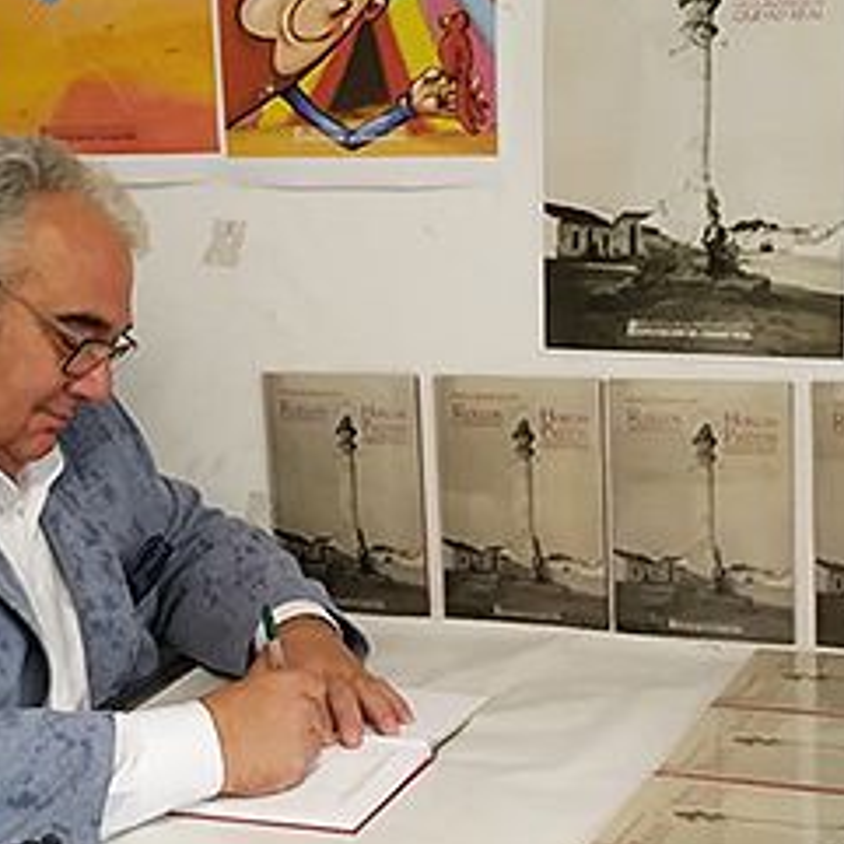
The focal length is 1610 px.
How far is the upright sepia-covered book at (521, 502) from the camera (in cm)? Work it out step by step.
Endpoints: (516, 376), (527, 623)
Real span ≈ 25.7 cm
Span in the image = √((527 - 516)² + (623 - 376)²) = 247 px
Distance = focal length · real span / span in the image = 1610 · 25.7 / 247 = 167.5 cm
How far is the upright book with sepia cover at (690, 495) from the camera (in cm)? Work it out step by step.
Endpoints: (700, 381), (700, 637)
Real span ≈ 25.7 cm
Span in the image = 637 - 381 = 256 px
Distance = focal length · real span / span in the image = 1610 · 25.7 / 256 = 161.6 cm
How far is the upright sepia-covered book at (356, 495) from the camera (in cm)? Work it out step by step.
Endpoints: (340, 372), (352, 612)
Real span ≈ 25.8 cm
Span in the image = √((352 - 340)² + (612 - 372)²) = 240 px
Distance = focal length · real span / span in the image = 1610 · 25.8 / 240 = 173.1 cm
